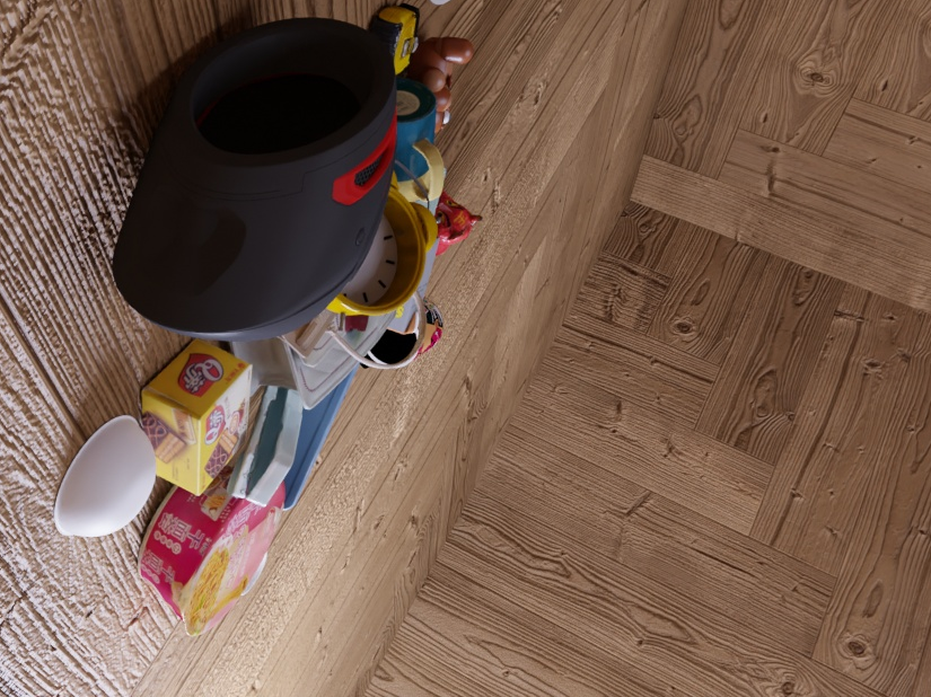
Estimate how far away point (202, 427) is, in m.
0.889
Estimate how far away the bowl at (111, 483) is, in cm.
85.9
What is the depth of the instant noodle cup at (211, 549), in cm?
105.3
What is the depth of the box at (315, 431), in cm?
119.7
